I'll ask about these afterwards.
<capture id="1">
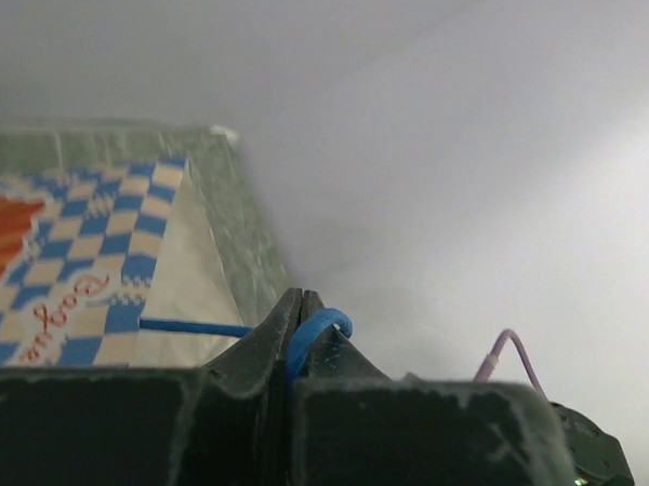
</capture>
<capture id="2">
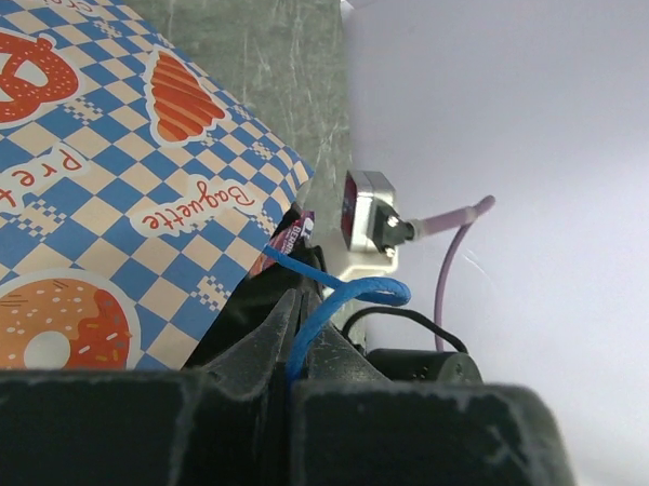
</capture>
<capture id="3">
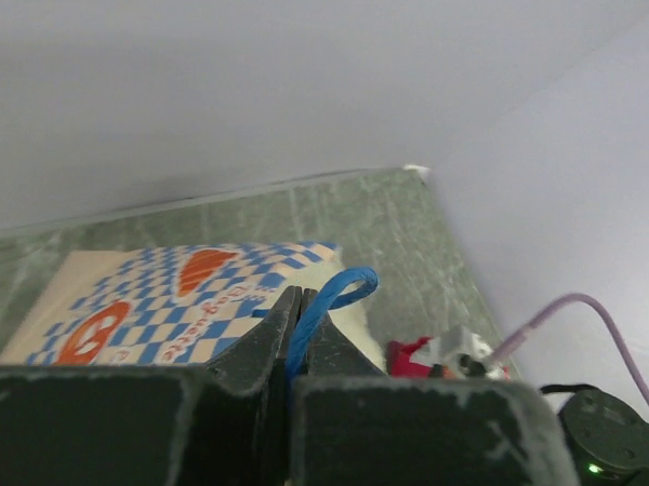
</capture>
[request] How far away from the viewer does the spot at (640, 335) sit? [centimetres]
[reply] 68.4 centimetres
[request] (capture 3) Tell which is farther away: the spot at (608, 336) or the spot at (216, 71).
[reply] the spot at (608, 336)
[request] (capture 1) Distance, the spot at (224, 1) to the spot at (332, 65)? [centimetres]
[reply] 29.3 centimetres
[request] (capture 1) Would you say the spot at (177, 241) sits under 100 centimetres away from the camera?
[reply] yes
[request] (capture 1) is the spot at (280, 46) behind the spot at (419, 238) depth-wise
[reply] no
